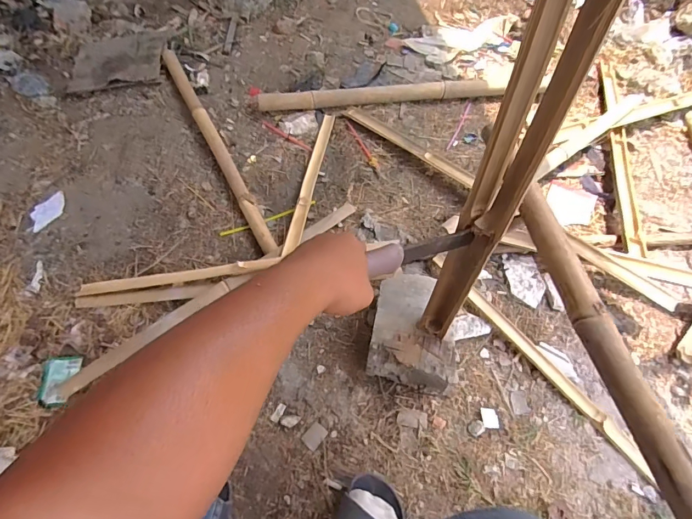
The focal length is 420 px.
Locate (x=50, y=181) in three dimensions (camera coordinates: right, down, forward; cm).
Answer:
(-70.6, -18.5, 99.2)

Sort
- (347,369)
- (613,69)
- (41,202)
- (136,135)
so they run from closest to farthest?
(347,369), (41,202), (136,135), (613,69)

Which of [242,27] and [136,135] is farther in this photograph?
[242,27]

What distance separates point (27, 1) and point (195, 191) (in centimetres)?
103.7

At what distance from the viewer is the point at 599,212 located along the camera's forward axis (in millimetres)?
1018

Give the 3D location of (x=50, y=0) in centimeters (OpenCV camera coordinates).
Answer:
(-98.5, -86.4, 138.8)

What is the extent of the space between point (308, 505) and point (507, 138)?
643 mm

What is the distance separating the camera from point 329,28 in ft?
4.42

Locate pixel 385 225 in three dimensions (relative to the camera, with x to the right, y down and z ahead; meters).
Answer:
(0.093, -0.079, 0.975)

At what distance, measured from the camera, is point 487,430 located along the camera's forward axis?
2.433ft

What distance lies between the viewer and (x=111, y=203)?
977 mm

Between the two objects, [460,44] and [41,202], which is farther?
[460,44]

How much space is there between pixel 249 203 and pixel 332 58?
23.87 inches

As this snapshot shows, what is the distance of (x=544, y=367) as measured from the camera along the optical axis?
0.79 m

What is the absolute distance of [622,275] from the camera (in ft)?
2.79

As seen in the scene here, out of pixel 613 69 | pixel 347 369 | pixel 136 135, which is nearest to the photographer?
pixel 347 369

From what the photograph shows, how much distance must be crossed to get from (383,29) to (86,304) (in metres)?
1.20

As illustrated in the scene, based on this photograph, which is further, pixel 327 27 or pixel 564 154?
pixel 327 27

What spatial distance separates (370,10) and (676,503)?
59.22 inches

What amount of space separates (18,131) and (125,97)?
27.4 centimetres

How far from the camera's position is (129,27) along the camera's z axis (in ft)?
4.49

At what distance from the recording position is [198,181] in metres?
1.03

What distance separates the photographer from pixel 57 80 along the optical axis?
1171mm
